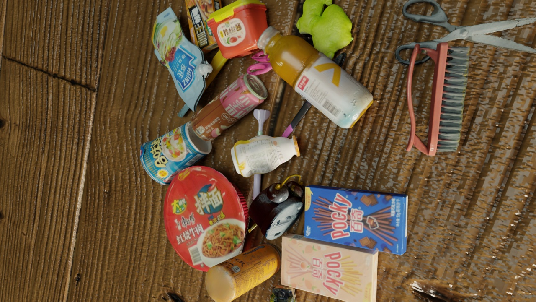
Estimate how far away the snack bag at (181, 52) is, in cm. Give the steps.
Opposite edges: (156, 18), (203, 91)
Actual size across the line of sight ≈ 16.7 cm
Size in pixels = sqrt((203 - 156)^2 + (91 - 18)^2) = 87 px
Focal length ≈ 380 px
Distance from the camera = focal length * actual size / size in pixels = 380 * 16.7 / 87 = 72.9 cm
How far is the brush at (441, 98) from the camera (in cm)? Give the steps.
Opposite edges: (440, 42), (431, 155)
Actual size across the line of sight ≈ 14.8 cm
Size in pixels = sqrt((440 - 431)^2 + (155 - 42)^2) = 113 px
Distance from the camera = focal length * actual size / size in pixels = 380 * 14.8 / 113 = 49.8 cm
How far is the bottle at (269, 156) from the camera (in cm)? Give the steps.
Opposite edges: (232, 161), (298, 145)
Actual size across the line of sight ≈ 11.2 cm
Size in pixels = sqrt((298 - 232)^2 + (161 - 145)^2) = 68 px
Distance from the camera = focal length * actual size / size in pixels = 380 * 11.2 / 68 = 62.6 cm
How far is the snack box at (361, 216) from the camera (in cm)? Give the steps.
Opposite edges: (304, 214), (406, 225)
Actual size across the line of sight ≈ 15.8 cm
Size in pixels = sqrt((406 - 304)^2 + (225 - 214)^2) = 103 px
Distance from the camera = focal length * actual size / size in pixels = 380 * 15.8 / 103 = 58.3 cm
